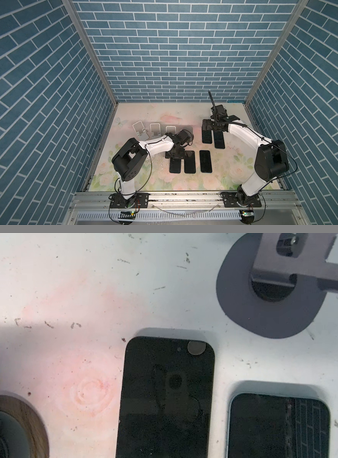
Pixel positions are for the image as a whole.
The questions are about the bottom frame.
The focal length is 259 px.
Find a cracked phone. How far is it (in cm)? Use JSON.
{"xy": [161, 440], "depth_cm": 20.8}
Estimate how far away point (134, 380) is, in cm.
21.4
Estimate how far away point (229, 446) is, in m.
0.200
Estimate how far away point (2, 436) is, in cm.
21.9
